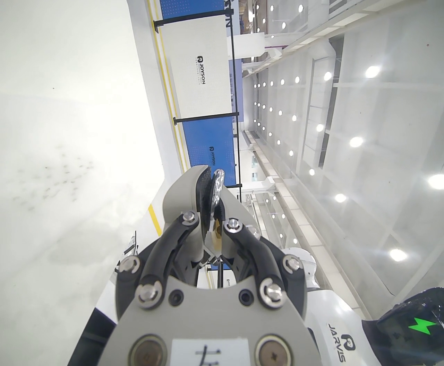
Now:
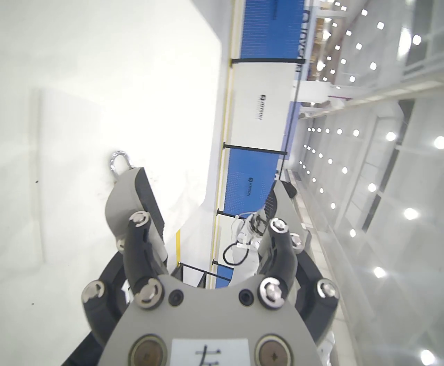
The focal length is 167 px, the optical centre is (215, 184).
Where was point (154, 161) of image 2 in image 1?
[80, 144]
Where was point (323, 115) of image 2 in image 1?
[264, 69]
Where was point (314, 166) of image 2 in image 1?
[267, 121]
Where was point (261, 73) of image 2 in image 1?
[191, 32]
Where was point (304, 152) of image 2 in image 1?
[255, 110]
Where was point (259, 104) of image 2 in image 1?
[198, 67]
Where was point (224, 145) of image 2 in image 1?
[175, 120]
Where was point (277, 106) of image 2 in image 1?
[217, 66]
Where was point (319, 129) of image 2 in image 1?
[264, 84]
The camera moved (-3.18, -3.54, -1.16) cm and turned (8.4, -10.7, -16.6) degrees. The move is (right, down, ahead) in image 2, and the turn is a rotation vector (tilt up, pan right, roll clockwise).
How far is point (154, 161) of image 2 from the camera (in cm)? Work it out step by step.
In image 1: (80, 144)
Lens distortion: too large to triangulate
Depth ≈ 34.2 cm
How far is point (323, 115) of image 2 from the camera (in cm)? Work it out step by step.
In image 1: (264, 69)
Lens distortion: small
Without the rotation = (264, 69) rotated by (-8.4, 10.7, 16.6) degrees = (323, 116)
Shift in y = 116 - 115 = 1 px, too small to triangulate
Depth ≈ 819.5 cm
